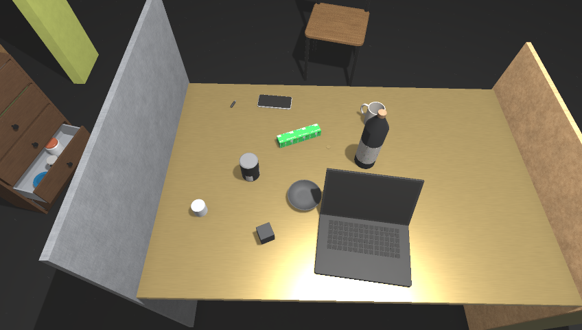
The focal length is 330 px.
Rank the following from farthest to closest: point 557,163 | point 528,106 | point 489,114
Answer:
1. point 489,114
2. point 528,106
3. point 557,163

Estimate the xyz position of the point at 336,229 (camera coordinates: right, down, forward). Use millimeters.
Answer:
(171, 243, 1242)

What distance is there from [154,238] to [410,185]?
0.949m

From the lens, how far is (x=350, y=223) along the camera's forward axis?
125.6 centimetres

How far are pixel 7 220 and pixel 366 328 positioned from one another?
2322 mm

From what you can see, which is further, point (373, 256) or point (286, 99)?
point (286, 99)

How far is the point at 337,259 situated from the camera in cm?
118.4

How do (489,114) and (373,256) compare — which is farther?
(489,114)

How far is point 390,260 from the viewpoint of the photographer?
1.184 metres

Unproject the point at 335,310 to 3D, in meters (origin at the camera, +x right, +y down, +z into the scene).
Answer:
(0.254, 0.821, 1.870)

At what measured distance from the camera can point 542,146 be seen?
4.343 feet

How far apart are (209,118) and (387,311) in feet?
4.700

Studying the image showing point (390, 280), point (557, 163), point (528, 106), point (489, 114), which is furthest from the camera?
point (489, 114)

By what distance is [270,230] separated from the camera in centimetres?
119.4

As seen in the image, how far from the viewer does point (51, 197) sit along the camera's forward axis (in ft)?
6.539

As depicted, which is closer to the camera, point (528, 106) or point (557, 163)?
point (557, 163)

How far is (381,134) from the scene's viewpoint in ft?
3.932

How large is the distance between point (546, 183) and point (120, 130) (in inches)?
61.29

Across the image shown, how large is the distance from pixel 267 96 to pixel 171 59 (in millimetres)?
451

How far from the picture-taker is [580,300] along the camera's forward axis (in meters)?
1.133

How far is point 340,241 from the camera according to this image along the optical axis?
121.7cm

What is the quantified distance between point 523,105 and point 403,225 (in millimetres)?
781

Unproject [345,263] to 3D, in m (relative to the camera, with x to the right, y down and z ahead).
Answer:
(0.194, 0.350, 1.176)
